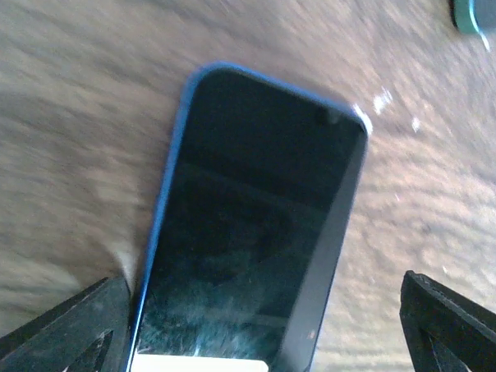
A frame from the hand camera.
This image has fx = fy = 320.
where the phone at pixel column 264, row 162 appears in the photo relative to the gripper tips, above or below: above
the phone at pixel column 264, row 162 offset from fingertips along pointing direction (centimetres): 2.8
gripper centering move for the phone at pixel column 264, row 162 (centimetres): 0.0 right, then 3.1 up
